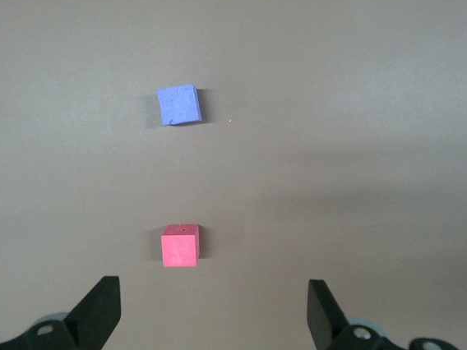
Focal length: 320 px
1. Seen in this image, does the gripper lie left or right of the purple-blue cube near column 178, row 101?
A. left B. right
B
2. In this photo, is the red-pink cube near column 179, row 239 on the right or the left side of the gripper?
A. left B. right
A
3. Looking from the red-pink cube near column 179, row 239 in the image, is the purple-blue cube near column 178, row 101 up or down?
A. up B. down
A
